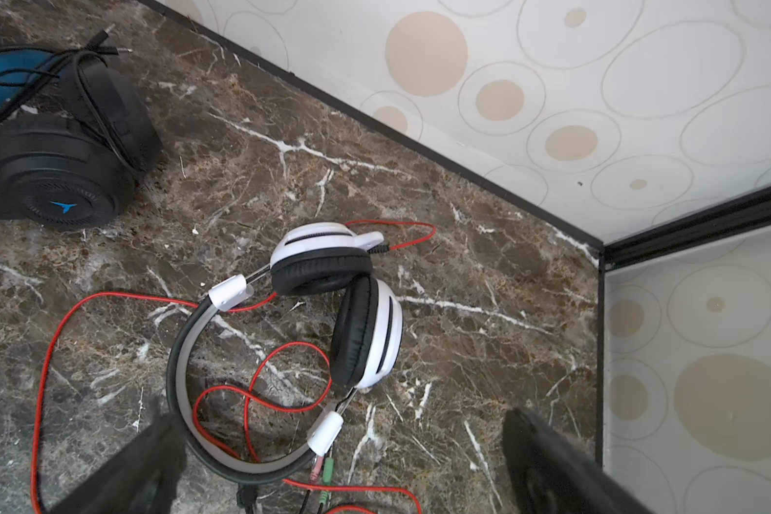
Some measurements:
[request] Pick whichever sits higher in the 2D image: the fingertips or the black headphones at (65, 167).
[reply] the black headphones at (65, 167)
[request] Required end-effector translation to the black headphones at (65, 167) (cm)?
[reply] 22.2 to the left / 1.6 up / 20.0 forward
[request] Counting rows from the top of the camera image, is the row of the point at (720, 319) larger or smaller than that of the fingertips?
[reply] smaller
